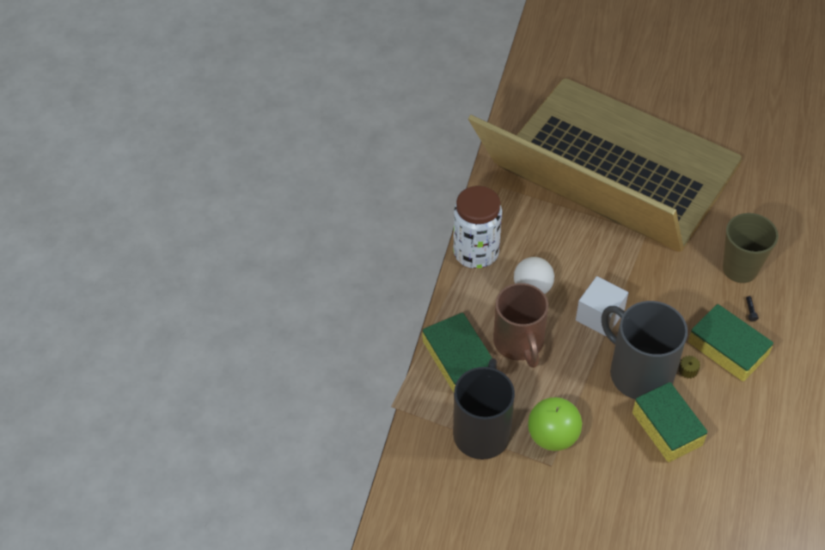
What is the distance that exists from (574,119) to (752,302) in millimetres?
418

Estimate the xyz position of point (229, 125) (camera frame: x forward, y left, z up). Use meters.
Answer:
(2.855, 0.414, 0.337)

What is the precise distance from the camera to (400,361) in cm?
247.8

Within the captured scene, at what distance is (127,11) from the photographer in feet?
10.113

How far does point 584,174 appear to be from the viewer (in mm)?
1710

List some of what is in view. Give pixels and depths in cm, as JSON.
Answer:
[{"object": "laptop", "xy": [616, 155], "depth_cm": 194.6}, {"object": "cup", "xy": [750, 240], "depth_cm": 181.6}]

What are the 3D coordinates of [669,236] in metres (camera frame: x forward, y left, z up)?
(1.789, -0.364, 0.054)

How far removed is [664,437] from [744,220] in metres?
0.360

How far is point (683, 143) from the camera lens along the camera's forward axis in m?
1.961

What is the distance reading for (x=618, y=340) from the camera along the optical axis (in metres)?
1.657

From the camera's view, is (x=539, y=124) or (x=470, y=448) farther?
(x=539, y=124)

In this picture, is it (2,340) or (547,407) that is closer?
(547,407)

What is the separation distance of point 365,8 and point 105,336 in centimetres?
107.5

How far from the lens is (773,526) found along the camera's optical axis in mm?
1594

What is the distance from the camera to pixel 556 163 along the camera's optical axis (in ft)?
5.696

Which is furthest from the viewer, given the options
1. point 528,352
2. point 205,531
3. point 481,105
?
point 481,105

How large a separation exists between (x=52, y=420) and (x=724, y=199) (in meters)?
1.319

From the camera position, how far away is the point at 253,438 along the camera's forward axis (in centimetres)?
238.1
